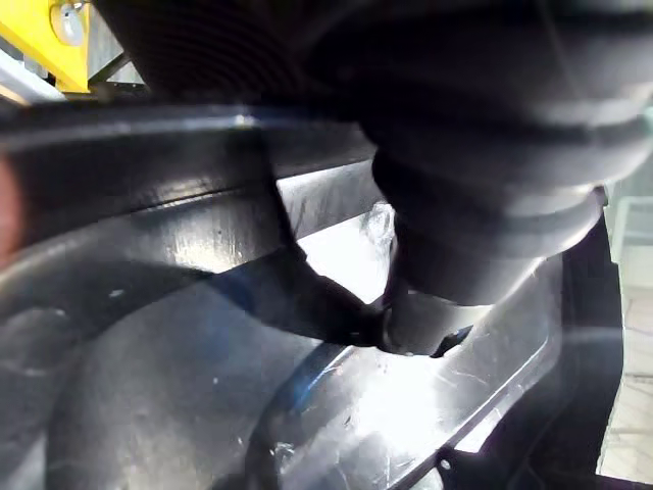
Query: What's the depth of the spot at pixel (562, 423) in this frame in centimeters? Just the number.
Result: 15.3
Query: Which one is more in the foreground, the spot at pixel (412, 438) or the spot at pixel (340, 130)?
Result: spot at pixel (340, 130)
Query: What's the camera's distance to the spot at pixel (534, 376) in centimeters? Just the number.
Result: 17.3
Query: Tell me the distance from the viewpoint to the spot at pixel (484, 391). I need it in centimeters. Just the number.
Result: 15.1
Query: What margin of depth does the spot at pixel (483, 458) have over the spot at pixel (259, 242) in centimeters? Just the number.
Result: 4.3
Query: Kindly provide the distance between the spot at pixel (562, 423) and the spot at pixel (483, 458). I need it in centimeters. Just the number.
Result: 5.2
